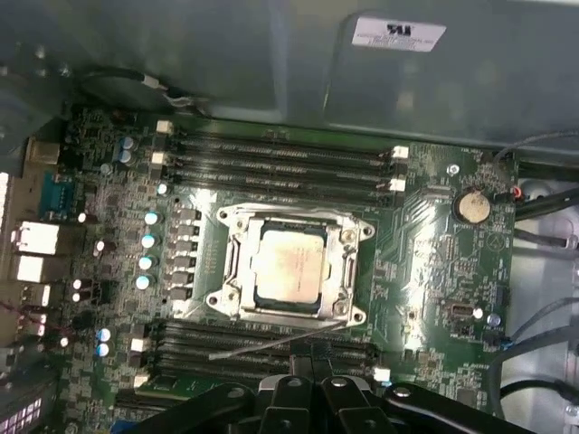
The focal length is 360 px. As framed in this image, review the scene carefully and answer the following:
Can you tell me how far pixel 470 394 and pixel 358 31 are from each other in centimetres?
22.9

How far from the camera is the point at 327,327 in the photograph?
0.232 metres

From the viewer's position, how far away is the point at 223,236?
23.7cm

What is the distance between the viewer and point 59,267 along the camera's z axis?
8.82 inches

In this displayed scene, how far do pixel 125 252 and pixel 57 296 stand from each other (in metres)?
0.049

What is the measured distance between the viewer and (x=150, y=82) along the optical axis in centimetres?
19.8

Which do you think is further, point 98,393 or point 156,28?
point 98,393

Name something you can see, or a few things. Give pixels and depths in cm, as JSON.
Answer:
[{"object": "cpu", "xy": [288, 268], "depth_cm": 22.8}]

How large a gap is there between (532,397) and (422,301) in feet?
0.347

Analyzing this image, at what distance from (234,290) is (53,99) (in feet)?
0.488

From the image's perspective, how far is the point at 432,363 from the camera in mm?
232

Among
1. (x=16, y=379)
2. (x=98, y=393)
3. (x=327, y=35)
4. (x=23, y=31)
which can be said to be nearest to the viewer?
(x=327, y=35)

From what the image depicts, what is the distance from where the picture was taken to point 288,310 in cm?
23.2

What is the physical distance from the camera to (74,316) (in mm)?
233

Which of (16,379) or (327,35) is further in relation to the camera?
(16,379)

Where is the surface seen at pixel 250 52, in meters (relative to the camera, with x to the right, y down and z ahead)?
(-0.017, -0.075, 0.158)

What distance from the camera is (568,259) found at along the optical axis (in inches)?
9.79

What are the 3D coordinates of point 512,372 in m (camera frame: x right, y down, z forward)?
(0.154, 0.105, 0.244)
